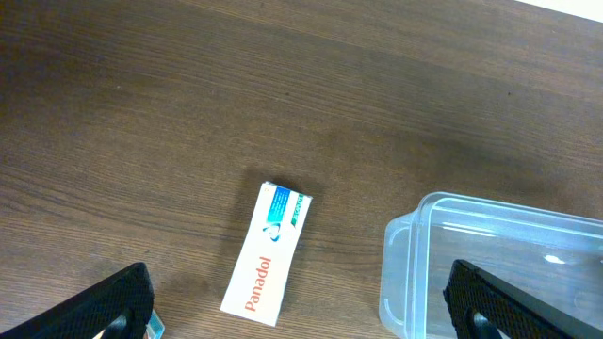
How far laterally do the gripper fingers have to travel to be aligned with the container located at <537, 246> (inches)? 10.8 in to the right
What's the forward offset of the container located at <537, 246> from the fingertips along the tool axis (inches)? 8.1 in
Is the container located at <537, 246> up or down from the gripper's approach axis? down
